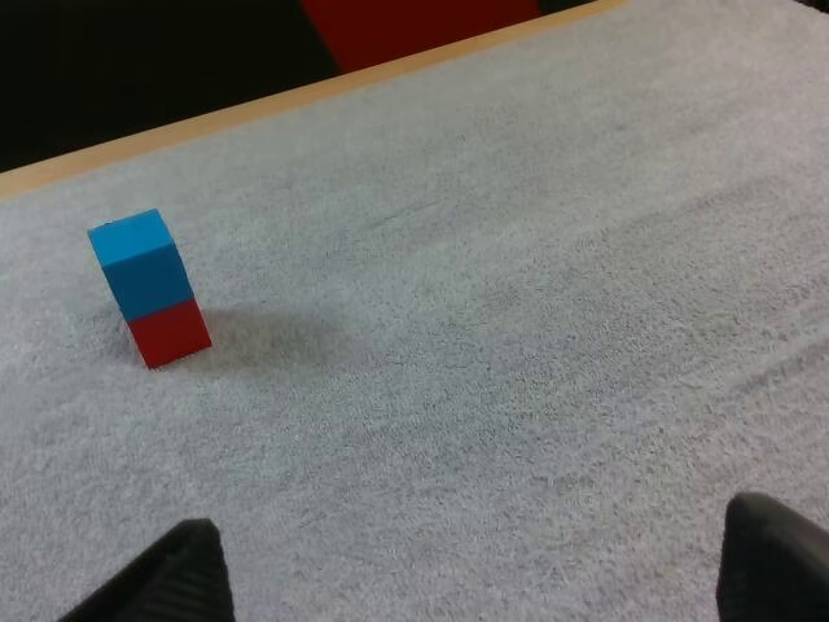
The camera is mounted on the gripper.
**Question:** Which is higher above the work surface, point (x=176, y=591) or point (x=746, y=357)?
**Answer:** point (x=176, y=591)

